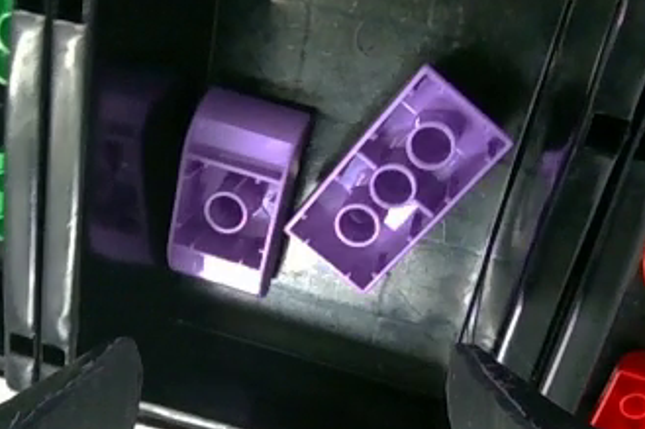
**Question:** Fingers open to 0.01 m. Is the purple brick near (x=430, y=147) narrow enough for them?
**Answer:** No.

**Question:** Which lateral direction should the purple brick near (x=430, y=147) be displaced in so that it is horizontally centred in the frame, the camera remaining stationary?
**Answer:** Left.

